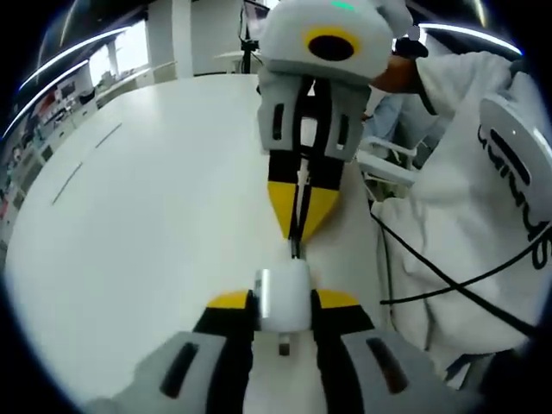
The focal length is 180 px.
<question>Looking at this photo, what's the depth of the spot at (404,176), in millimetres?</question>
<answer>385 mm</answer>
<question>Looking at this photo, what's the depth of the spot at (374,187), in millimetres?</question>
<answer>1102 mm</answer>
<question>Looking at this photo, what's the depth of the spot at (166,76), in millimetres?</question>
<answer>2433 mm</answer>
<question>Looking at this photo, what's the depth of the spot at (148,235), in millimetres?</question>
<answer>148 mm</answer>
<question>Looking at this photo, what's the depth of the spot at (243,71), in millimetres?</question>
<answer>764 mm</answer>
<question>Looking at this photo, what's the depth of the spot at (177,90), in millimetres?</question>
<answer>461 mm</answer>
